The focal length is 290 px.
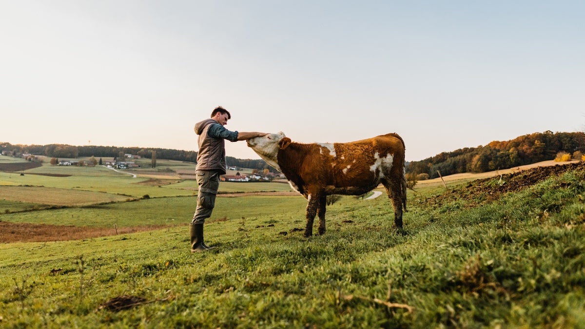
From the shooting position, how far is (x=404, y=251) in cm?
427

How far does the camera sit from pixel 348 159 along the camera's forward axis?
7.63 metres

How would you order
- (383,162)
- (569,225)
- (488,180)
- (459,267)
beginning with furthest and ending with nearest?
(488,180) > (383,162) > (569,225) > (459,267)

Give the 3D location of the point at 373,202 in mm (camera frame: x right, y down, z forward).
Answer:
(7547, 3535, 26922)

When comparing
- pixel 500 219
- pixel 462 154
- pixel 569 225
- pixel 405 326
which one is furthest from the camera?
pixel 462 154

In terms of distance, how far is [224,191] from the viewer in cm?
6950

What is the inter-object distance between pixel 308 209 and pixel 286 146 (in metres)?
1.80

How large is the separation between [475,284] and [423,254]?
96 cm

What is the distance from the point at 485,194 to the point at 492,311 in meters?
10.7

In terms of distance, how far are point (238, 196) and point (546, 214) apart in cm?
6033

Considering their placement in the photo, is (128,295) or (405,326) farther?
(128,295)

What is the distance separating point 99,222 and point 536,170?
4095 cm

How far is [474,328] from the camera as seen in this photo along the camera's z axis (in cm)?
226

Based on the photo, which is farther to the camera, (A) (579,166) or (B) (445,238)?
(A) (579,166)

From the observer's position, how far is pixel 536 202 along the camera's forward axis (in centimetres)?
650

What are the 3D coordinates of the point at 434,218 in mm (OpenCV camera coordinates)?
(4528, 1714, 9258)

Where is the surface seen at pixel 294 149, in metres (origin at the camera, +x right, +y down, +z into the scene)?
(0.05, -0.42, 8.13)

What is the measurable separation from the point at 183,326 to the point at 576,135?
76.5 m

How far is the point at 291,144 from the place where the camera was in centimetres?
818

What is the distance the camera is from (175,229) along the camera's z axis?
22.0 meters

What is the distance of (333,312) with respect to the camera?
9.29 feet

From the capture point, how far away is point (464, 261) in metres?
3.20

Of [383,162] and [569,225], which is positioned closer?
[569,225]
